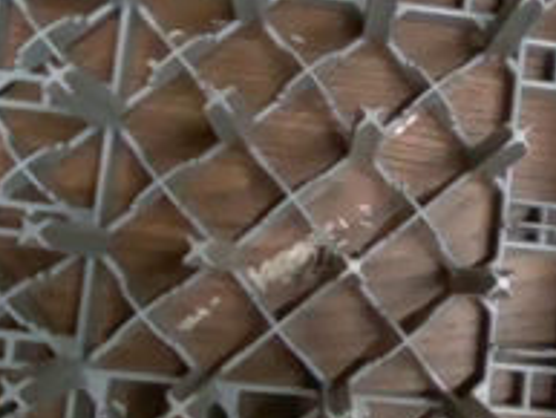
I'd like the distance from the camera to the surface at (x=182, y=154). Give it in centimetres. 41.1 centimetres.
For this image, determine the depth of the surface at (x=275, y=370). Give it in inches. 15.7 inches.
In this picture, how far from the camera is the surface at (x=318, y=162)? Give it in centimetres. 40.9 centimetres.
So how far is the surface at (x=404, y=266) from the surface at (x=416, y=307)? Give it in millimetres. 18 millimetres.
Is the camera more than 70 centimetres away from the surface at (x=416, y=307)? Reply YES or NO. NO.
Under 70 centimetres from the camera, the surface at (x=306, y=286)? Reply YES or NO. YES.
